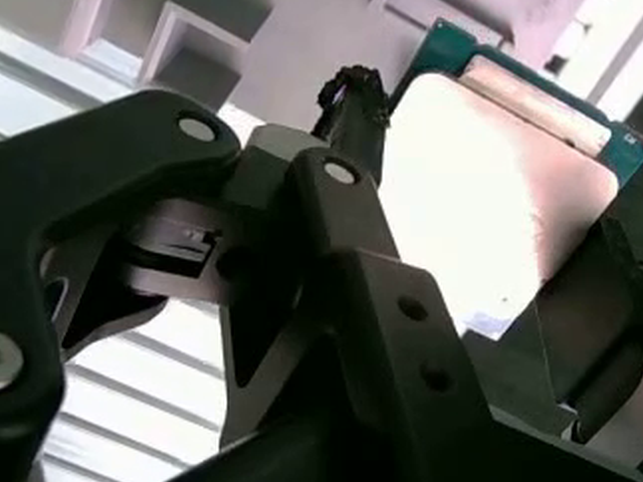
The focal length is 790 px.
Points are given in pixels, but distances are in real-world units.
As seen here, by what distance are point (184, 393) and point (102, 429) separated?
61 mm

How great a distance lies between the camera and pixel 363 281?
3.54 inches

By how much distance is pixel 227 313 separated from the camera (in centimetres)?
11.7

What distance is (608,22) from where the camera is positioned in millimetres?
313

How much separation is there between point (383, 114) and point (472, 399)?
0.223 feet

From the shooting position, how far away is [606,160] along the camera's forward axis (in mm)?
139

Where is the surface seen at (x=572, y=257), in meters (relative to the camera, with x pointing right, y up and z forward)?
(0.049, -0.003, 0.149)

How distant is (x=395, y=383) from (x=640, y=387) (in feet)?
0.18

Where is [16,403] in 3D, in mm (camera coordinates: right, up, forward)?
(-24, -13, 67)

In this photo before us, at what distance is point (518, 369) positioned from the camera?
147.1 cm

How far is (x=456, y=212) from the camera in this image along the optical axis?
0.15 metres

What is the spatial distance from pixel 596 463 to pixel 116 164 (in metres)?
0.07

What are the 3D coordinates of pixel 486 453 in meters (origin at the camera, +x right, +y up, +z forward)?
(0.016, -0.020, 0.074)

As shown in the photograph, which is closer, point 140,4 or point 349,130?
point 349,130

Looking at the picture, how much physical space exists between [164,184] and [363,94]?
0.169ft

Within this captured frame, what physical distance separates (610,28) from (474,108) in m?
0.21

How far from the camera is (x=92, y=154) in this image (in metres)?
0.10

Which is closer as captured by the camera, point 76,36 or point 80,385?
point 76,36

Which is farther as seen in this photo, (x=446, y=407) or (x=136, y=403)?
(x=136, y=403)

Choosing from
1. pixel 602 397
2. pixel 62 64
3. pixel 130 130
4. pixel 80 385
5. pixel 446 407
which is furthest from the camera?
pixel 80 385

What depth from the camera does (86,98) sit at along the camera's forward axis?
372 mm

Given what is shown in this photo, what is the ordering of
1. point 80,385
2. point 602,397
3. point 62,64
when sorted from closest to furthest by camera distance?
point 602,397
point 62,64
point 80,385

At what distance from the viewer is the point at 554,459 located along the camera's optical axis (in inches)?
3.47
